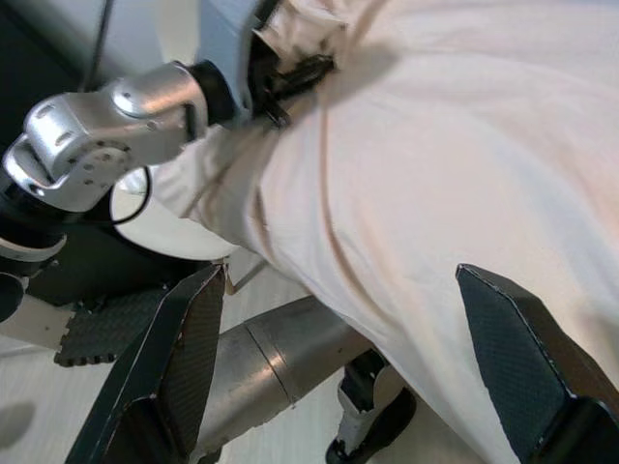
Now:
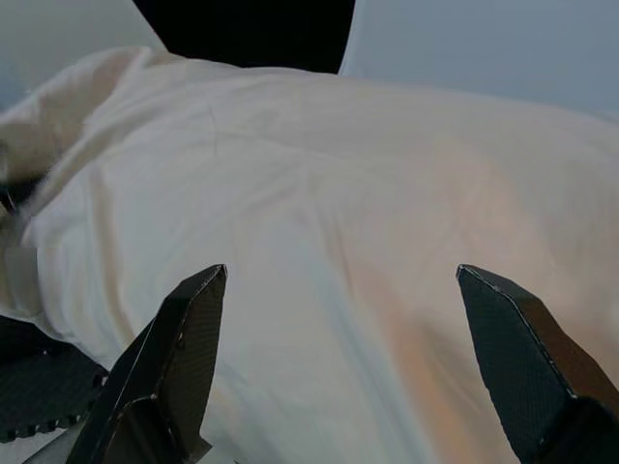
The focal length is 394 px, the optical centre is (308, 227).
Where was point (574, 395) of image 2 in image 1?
on the gripper
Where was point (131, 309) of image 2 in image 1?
[344, 226]
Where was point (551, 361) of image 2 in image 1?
on the gripper
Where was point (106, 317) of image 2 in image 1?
[313, 234]
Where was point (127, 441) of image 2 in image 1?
on the gripper
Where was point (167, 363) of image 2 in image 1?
on the gripper
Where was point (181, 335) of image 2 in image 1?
on the gripper
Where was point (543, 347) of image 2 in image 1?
on the gripper
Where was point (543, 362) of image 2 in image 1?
on the gripper
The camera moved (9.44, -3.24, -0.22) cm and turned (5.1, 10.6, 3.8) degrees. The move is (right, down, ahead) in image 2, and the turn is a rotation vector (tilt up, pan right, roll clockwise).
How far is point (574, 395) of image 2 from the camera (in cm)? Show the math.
Match in image 1: it moves with the camera, so can't triangulate
Depth by eye ≈ 6.8 cm
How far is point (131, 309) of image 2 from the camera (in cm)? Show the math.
Match in image 1: (344, 226)
Lens distortion: small
Corrected for the turn = (344, 226) rotated by (-5.1, -10.6, -3.8) degrees = (272, 261)
Shift in x = 272 - 131 = 141 px
Pixels from centre = 272 - 308 = -36 px
Depth = (focal length * move right - pixels from centre * move ahead) / shift = (394 * 9.44 - (-36) * (-0.22)) / 141 = (3719.36 - 7.92) / 141 = 3711.44 / 141 = 26.3 cm
